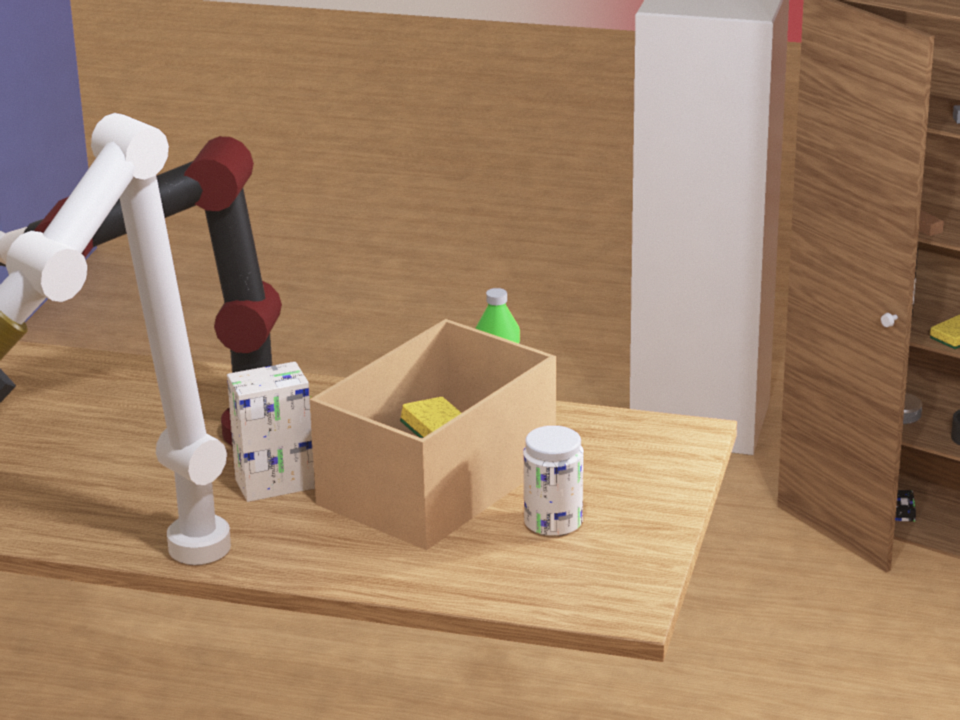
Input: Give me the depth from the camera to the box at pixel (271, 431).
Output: It's about 3.12 meters away.
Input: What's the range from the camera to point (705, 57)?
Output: The depth is 4.68 meters.
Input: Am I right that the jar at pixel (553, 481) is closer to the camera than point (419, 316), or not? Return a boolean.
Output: True
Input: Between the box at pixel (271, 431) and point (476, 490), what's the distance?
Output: My estimate is 0.30 meters.
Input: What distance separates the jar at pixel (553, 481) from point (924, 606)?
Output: Straight line: 1.77 meters.
